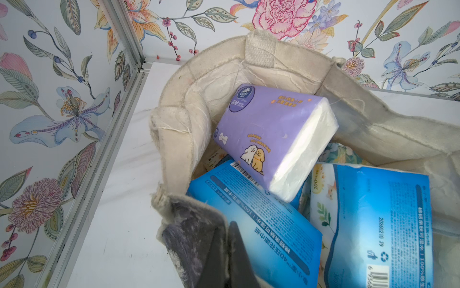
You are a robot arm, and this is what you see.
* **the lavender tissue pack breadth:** 124 mm
